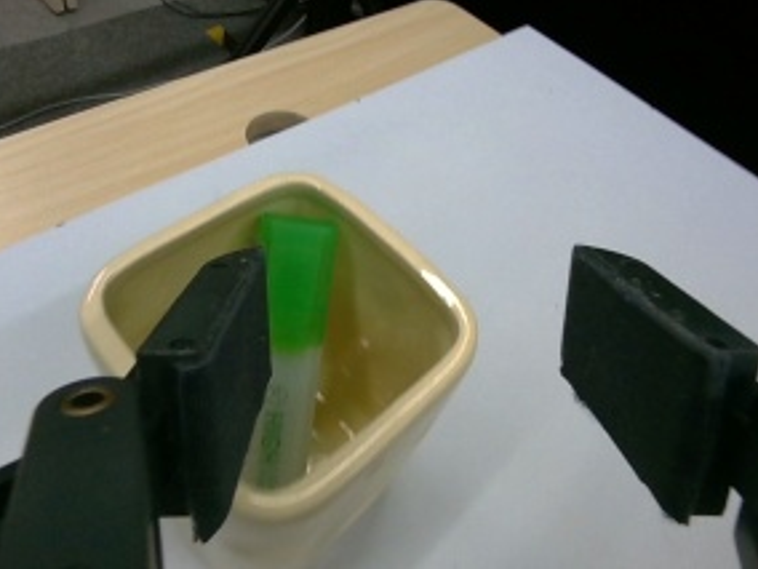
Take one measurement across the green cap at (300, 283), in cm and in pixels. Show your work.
Physical size ~ 4.1 cm
Edges: (300, 217), (300, 351)
Apparent size = 351 - 217 = 134 px
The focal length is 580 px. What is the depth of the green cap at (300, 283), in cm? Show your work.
Depth = focal length * physical size / apparent size = 580 * 4.1 / 134 = 17.7 cm
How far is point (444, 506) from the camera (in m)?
0.236
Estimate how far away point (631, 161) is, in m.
0.403
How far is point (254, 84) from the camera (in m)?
0.420
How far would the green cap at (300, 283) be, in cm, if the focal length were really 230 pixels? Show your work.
Depth = focal length * physical size / apparent size = 230 * 4.1 / 134 = 7.0 cm
